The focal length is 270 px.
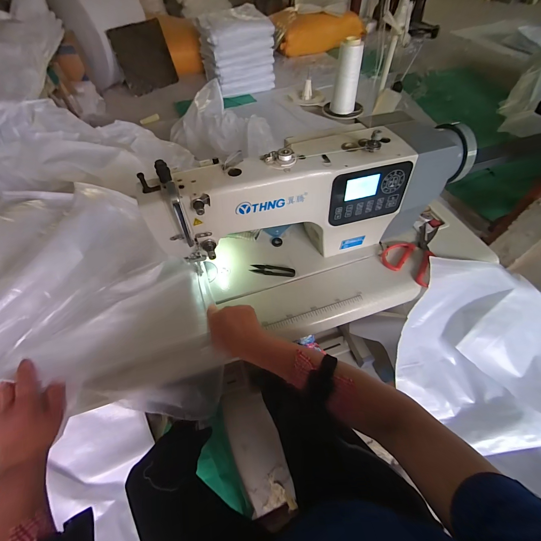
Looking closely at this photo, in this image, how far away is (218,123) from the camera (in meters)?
1.624

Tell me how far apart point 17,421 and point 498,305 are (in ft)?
3.128

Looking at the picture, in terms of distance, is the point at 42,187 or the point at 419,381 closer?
the point at 419,381

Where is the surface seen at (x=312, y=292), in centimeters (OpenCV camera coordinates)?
(8.7, 4.5, 55.5)

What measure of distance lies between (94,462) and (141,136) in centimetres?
147.6

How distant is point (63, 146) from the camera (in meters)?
1.103

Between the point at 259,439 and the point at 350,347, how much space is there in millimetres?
536

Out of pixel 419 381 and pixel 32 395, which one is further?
pixel 419 381

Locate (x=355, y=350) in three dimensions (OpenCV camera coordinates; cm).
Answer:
(37.3, 34.8, 117.7)

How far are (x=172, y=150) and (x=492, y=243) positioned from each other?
6.324 feet

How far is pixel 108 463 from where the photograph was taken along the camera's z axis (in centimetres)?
78.9

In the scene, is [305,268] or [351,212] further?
[305,268]

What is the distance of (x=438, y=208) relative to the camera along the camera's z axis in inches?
26.73

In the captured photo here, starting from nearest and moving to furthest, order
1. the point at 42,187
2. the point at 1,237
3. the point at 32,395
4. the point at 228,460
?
the point at 32,395 < the point at 1,237 < the point at 228,460 < the point at 42,187

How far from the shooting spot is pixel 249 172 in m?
0.427

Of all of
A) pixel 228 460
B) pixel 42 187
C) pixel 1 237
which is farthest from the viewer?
pixel 42 187

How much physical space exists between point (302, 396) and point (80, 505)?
689 mm

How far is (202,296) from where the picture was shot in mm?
551

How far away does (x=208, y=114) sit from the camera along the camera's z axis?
5.622 ft

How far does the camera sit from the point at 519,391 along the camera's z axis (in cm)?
59.7

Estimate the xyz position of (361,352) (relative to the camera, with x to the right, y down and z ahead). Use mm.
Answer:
(393, 353, 1156)

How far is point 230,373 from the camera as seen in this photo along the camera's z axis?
1.169 metres

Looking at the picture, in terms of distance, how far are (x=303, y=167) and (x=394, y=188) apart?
18.0cm
